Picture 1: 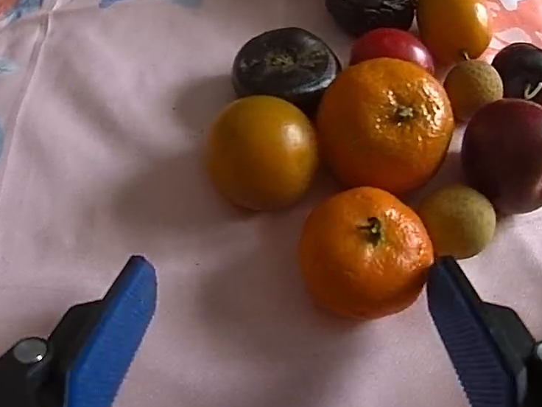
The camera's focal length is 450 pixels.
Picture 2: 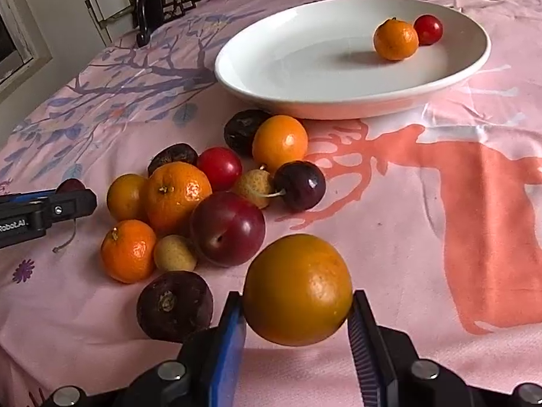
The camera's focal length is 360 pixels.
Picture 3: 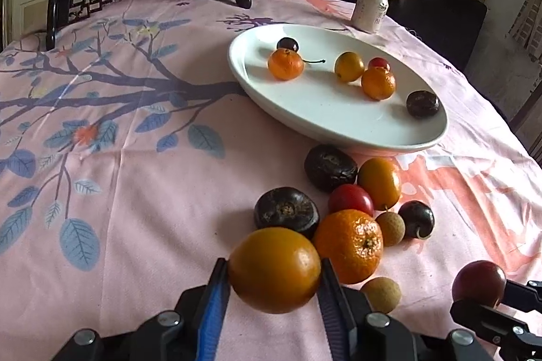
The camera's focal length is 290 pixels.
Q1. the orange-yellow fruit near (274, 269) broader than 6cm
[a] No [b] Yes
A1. [a] No

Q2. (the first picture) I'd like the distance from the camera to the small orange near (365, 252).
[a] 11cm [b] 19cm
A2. [a] 11cm

